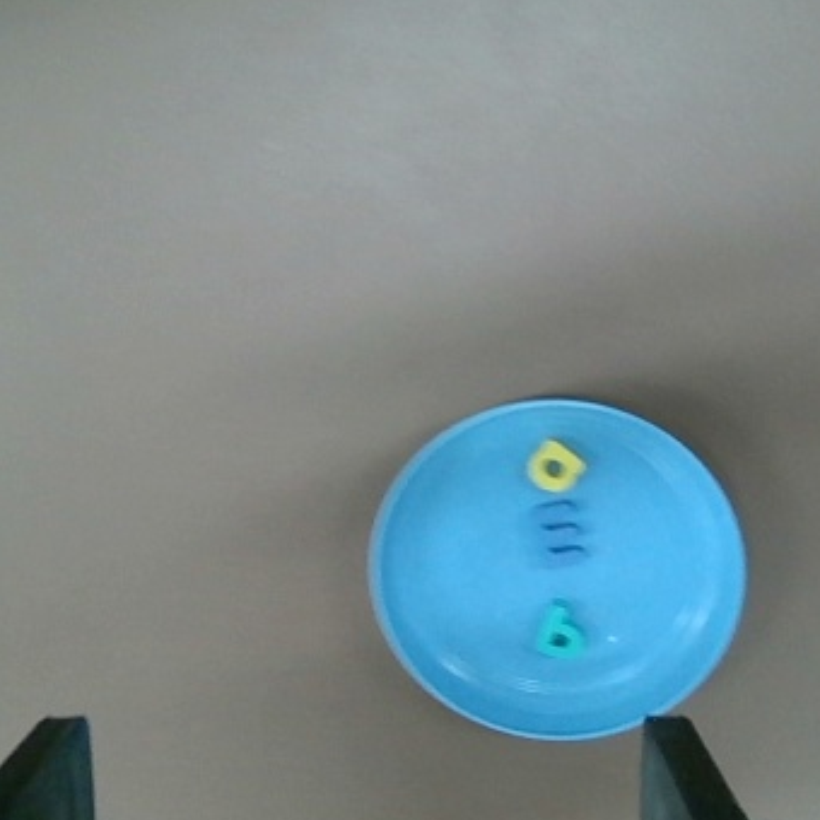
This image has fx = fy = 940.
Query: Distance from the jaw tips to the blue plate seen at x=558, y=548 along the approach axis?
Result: Something like 345mm.
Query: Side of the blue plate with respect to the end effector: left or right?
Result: Right, no doubt.
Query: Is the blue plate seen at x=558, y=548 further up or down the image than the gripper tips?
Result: In the image, the blue plate seen at x=558, y=548 appears further up.
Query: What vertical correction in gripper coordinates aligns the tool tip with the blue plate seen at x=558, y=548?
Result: It's 58mm down in the gripper's frame.
